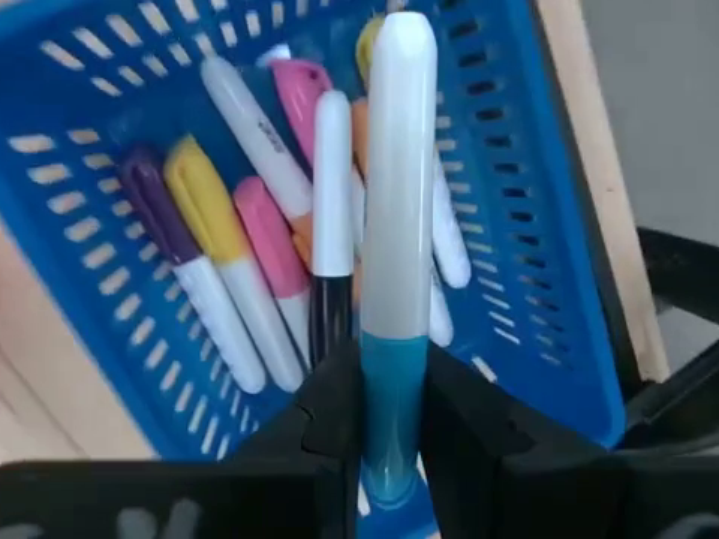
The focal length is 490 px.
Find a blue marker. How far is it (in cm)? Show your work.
Pixel: (394, 271)
Endpoints: (363, 258), (431, 260)
Size in the image = √((431 − 363)² + (260 − 258)²) = 68 px
Real size ≈ 1.1 cm
Distance from the camera = focal length × real size / size in the image = 490 × 1.1 / 68 = 7.9 cm
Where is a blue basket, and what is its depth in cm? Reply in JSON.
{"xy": [59, 80], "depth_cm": 10.5}
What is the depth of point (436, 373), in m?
0.086
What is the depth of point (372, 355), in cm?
8.3
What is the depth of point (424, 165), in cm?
7.5
